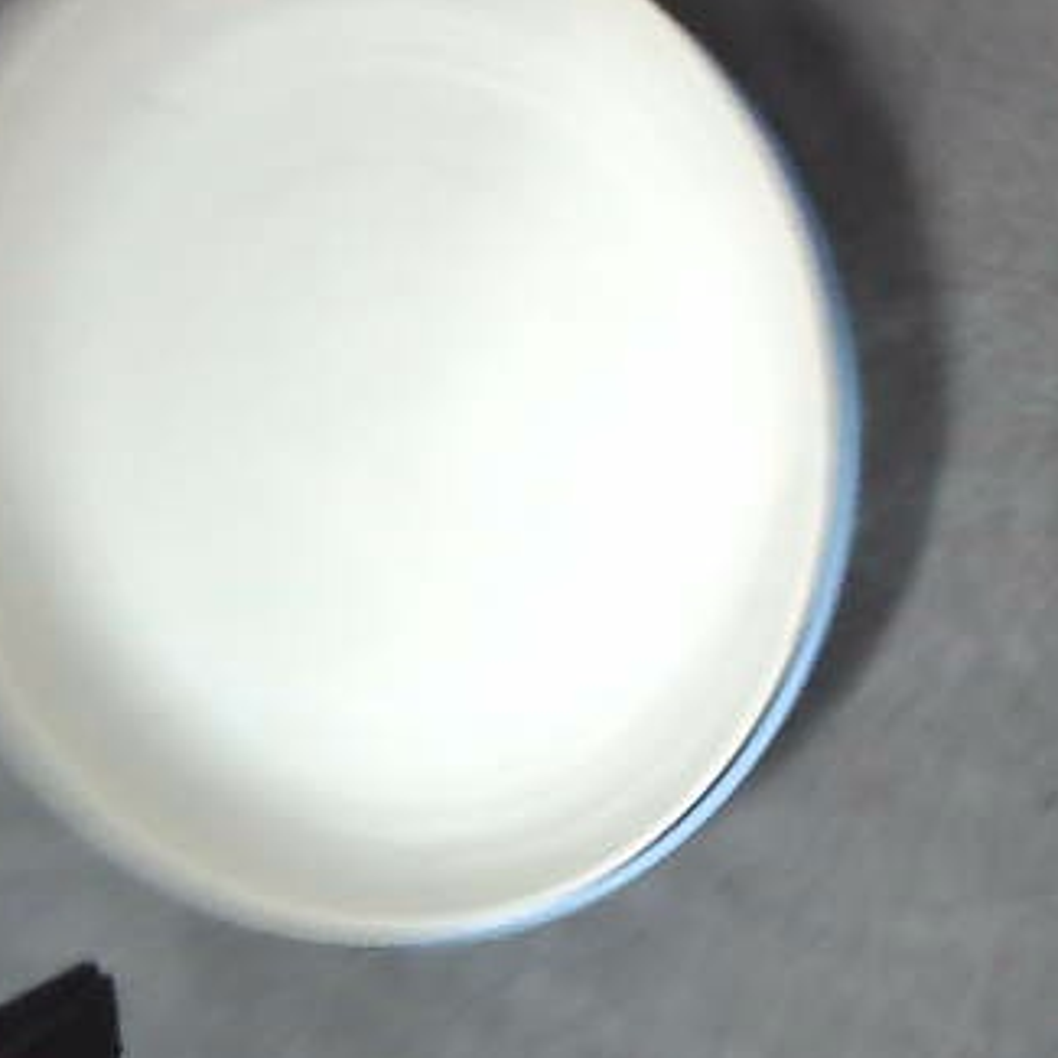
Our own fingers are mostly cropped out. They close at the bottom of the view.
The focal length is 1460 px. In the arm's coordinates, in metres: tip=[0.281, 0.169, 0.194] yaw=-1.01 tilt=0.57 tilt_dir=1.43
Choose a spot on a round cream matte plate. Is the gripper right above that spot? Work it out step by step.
Round cream matte plate: at (372, 398)
Where the gripper would land: (1046, 810)
Error right in the picture ≈ -0.137 m
Error up in the picture ≈ 0.080 m
Picture right, in the arm's axes = (cos(yaw), sin(yaw)) = (cos(-1.01), sin(-1.01)) = (0.532, -0.847)
Picture up, in the arm's axes = (-sin(yaw), cos(yaw)) = (0.847, 0.532)
Move = error right · picture right + error up · picture up = -0.137 · (0.532, -0.847) + 0.080 · (0.847, 0.532) = (-0.005, 0.159) m
New position = tip + move = (0.281, 0.169) + (-0.005, 0.159) = (0.276, 0.328) m
Length of the move = √((-0.005)² + 0.159²) = 0.159 m
Lined up (within 0.02 m)? 0.159 ≥ 0.02, so no
